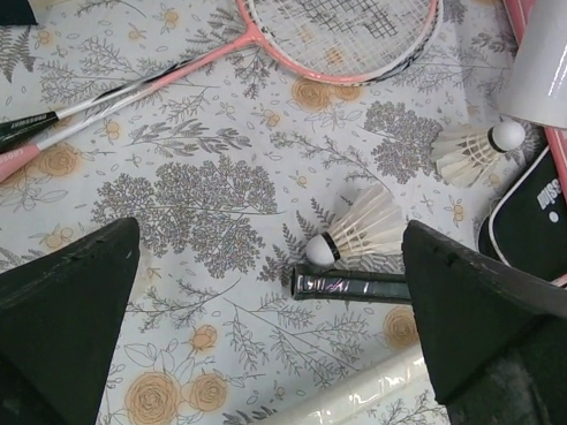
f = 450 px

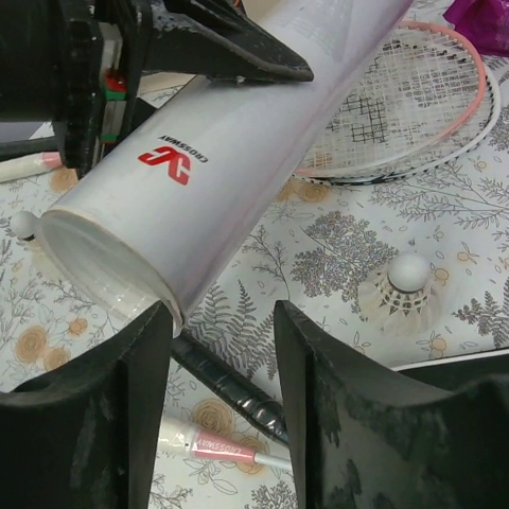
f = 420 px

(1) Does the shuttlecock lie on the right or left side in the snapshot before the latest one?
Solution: right
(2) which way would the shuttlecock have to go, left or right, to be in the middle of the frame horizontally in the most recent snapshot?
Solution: left
